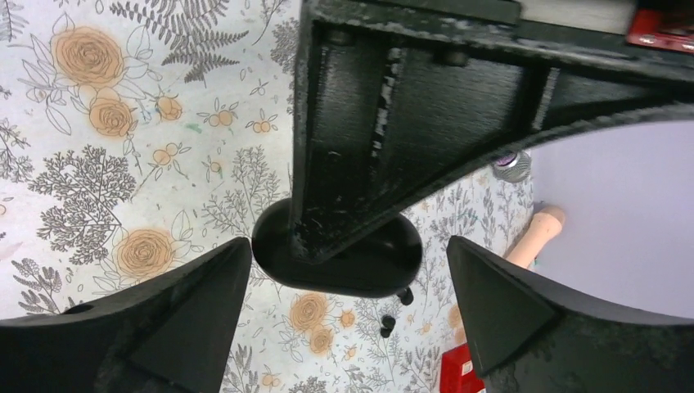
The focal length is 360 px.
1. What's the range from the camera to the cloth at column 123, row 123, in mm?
About 260mm from the camera.
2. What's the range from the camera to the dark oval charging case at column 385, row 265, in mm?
About 131mm from the camera.
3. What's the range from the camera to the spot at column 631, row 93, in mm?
About 83mm from the camera.
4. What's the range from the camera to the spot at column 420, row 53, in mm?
About 89mm from the camera.
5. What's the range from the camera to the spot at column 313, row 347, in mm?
About 386mm from the camera.
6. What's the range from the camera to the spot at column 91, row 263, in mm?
About 259mm from the camera.
